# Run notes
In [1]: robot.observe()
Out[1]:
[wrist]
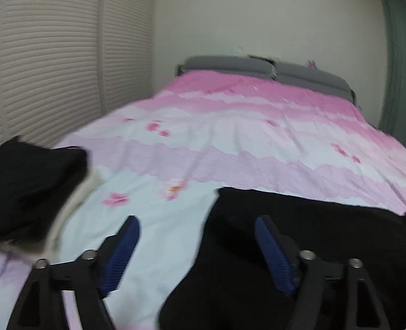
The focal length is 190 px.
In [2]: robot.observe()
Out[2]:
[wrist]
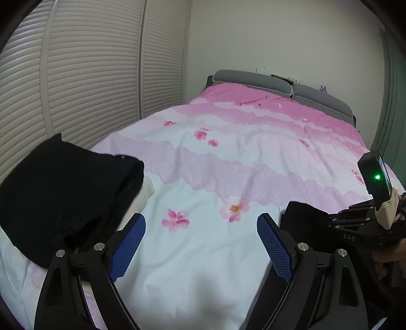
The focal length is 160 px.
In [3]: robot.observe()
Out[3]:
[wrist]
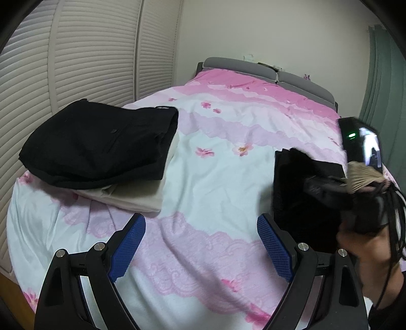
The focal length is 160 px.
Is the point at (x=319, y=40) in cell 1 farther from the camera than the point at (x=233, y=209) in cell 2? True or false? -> true
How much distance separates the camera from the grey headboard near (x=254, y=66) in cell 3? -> 145.2 centimetres
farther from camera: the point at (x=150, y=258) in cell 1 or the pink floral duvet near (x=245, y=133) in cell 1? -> the pink floral duvet near (x=245, y=133) in cell 1
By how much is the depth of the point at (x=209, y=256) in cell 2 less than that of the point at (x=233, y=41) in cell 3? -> 127.6 centimetres
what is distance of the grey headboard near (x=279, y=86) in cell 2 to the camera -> 133.7 centimetres
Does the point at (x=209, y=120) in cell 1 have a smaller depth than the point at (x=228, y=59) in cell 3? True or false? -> true
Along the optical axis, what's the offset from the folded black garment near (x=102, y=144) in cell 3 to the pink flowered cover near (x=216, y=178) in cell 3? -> 8.6 centimetres
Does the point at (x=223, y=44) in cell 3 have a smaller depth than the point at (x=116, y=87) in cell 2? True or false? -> false
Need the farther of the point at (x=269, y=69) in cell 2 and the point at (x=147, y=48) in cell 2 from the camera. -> the point at (x=269, y=69) in cell 2
